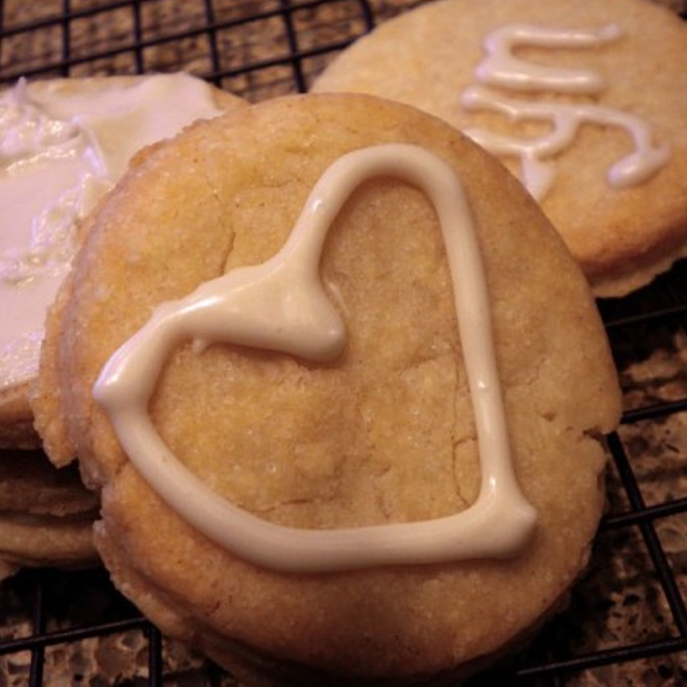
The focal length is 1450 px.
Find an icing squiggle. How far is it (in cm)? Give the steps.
Pixel: (320, 335)
Endpoints: (281, 250), (385, 563)
Span in pixels = √((385 − 281)² + (563 − 250)²) = 330 px
Actual span ≈ 3.8 cm
Distance = focal length × actual span ÷ span in pixels = 1450 × 3.8 ÷ 330 = 16.7 cm
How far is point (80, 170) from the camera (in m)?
0.20
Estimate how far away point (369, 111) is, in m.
0.19
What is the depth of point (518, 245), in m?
0.19
